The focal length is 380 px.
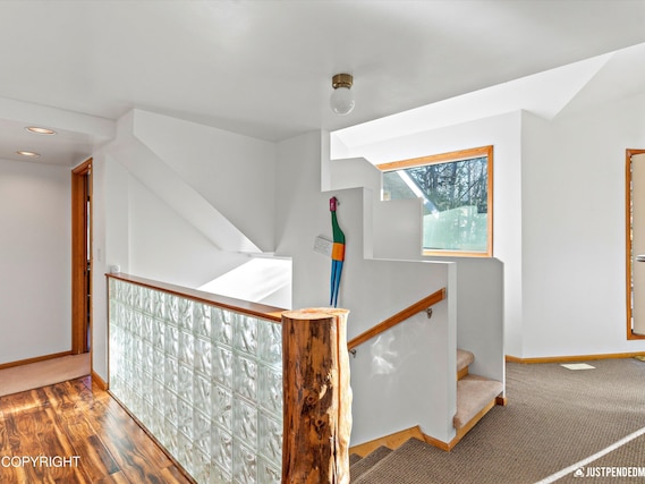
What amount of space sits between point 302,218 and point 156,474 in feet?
6.54

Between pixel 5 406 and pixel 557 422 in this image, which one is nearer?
pixel 557 422

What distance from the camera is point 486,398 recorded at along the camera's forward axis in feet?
8.01

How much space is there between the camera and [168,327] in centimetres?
233

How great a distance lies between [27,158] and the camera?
356cm

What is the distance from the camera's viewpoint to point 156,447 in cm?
243

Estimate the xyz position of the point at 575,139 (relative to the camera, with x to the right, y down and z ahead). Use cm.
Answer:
(240, -97, 365)

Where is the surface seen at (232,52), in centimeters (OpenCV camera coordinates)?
(-42, -88, 178)

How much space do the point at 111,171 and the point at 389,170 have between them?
9.68 feet

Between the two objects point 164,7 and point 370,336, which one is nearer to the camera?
point 164,7

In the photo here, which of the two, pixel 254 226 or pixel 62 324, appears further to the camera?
pixel 62 324

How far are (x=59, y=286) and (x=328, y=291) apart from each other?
9.63 feet

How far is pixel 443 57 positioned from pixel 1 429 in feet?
11.8

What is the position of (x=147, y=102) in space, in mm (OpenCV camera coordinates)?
(-1124, -896, 2439)

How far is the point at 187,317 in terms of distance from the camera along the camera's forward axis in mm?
2144

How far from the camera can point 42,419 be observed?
269 centimetres

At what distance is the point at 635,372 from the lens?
3.26 m

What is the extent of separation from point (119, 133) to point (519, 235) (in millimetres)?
3505

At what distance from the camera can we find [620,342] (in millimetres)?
3683

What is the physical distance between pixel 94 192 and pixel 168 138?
3.84 ft

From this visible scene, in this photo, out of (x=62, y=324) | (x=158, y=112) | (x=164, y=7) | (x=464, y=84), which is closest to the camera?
(x=164, y=7)

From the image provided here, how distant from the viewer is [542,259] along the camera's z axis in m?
3.64

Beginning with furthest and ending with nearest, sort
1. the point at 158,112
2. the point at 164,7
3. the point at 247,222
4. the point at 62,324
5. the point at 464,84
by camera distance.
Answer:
the point at 62,324
the point at 247,222
the point at 158,112
the point at 464,84
the point at 164,7
